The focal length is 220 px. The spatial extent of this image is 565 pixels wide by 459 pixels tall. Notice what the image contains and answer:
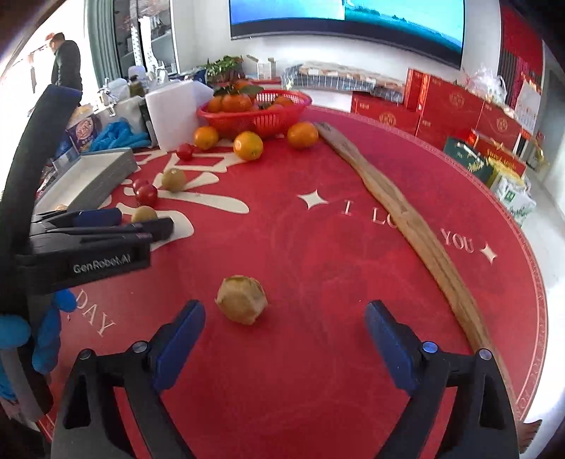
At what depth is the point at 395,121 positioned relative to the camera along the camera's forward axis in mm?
1042

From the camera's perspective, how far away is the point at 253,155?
0.224 m

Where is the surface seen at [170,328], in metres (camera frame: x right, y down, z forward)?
(-0.049, 0.037, 0.079)

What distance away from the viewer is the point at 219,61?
1.380 metres

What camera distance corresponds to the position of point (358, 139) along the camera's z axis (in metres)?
0.285

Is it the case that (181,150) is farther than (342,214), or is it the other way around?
(181,150)

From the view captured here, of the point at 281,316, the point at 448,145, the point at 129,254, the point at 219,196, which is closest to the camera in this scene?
the point at 129,254

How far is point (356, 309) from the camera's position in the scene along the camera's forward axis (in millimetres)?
125

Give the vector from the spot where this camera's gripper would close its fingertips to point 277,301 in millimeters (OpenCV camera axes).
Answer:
(-6, 1, 1)

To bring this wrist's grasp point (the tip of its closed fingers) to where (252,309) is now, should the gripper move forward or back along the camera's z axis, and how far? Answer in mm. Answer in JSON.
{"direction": "back", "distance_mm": 19}

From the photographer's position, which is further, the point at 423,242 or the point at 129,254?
the point at 423,242

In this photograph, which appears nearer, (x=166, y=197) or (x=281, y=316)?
(x=281, y=316)

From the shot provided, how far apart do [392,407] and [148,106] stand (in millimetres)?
409

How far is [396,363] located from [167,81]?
524 mm

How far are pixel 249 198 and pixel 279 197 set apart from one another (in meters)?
0.028

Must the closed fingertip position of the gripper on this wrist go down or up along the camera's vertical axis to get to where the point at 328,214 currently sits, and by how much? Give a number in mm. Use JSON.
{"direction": "up", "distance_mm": 59}

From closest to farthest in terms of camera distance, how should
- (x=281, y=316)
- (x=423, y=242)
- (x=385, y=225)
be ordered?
1. (x=281, y=316)
2. (x=423, y=242)
3. (x=385, y=225)

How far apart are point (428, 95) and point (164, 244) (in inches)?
55.18

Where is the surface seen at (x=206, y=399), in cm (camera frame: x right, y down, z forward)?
(-4.3, 8.7, 9.1)

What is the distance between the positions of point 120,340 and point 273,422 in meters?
0.113

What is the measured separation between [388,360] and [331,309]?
0.053m

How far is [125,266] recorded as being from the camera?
0.094 metres

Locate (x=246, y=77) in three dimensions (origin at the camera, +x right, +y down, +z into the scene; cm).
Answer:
(-33.4, -143.7, 150.0)

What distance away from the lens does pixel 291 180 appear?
0.695 ft

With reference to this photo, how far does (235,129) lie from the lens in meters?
0.252

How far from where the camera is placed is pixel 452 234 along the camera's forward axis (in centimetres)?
16.3

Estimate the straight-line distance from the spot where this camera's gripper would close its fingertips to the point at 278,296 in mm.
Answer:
7
